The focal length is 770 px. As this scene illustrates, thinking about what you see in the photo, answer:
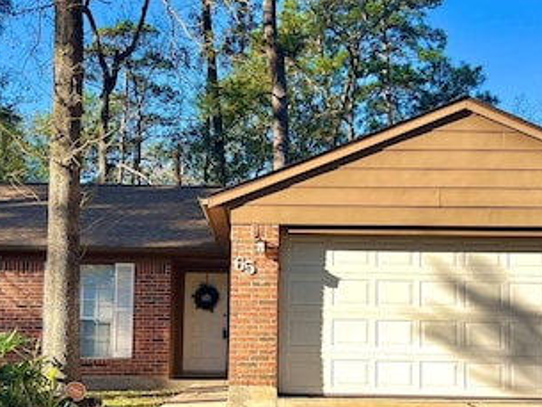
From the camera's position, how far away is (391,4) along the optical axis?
82.0 ft

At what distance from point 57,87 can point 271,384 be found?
4.70 meters

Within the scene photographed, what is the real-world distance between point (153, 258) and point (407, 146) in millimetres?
5057

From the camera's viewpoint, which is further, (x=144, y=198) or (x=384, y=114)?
(x=384, y=114)

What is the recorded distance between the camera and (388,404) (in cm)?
944

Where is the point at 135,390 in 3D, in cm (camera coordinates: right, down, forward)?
(-219, 303, 1247)

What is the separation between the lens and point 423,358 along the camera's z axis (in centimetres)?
994

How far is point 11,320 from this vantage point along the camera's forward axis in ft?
42.0

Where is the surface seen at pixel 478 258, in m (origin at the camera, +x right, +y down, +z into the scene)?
(2.74, 0.73, 10.12)

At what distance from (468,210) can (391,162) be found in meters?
1.15

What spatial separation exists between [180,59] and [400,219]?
344 centimetres

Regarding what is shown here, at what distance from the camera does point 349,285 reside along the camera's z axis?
10.1 meters

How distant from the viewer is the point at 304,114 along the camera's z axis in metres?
25.8

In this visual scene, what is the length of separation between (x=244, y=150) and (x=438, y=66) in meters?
7.23

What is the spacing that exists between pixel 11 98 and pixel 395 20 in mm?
12386

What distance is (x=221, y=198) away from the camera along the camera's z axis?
32.5 ft

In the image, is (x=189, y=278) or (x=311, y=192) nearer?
(x=311, y=192)

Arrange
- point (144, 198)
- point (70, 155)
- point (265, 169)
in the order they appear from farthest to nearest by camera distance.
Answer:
point (265, 169)
point (144, 198)
point (70, 155)

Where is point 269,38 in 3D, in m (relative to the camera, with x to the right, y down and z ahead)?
(-0.03, -4.12, 19.77)

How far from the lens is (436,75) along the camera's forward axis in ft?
87.1

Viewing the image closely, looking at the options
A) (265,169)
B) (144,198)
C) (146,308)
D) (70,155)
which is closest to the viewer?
(70,155)

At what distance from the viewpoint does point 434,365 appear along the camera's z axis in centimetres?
991

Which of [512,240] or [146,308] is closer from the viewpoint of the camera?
[512,240]
